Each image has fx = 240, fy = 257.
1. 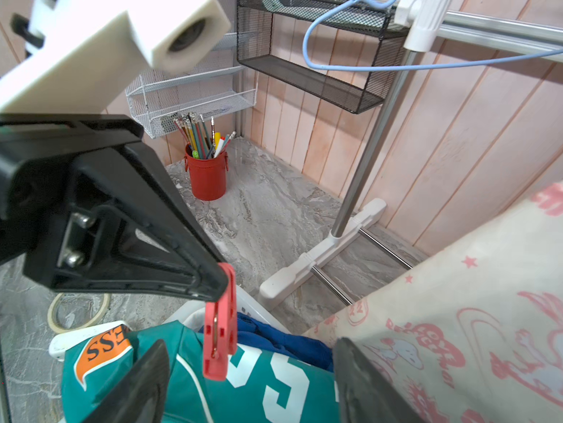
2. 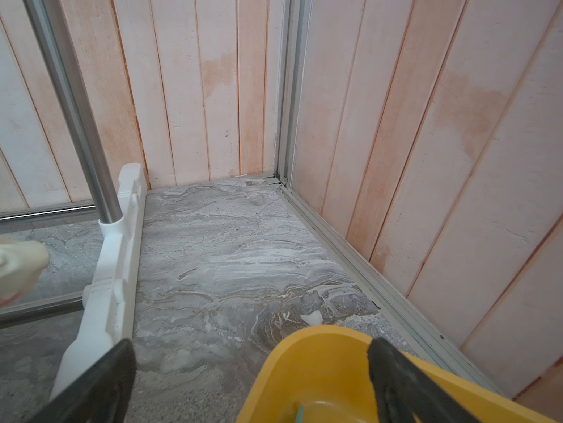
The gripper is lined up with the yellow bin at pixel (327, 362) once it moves 2 inches right and 3 inches down.
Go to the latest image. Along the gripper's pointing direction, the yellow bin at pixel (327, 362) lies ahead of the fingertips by 2 inches.
